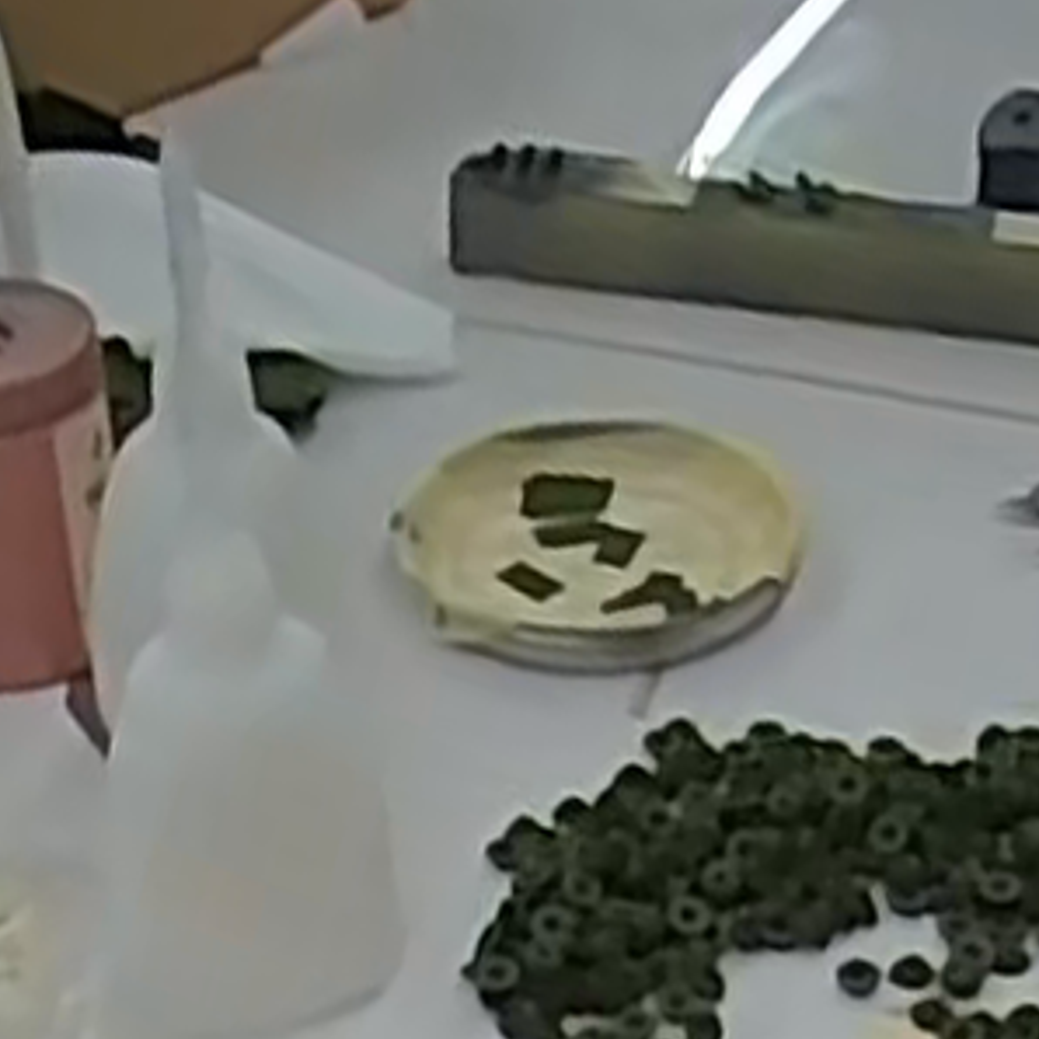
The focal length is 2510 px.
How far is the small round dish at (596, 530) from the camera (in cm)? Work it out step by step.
Opposite edges: (391, 544), (801, 544)
True size: about 8.2 cm
Size in the image = 801 - 391 = 410 px
Depth = focal length * true size / size in the image = 2510 * 8.2 / 410 = 50.2 cm
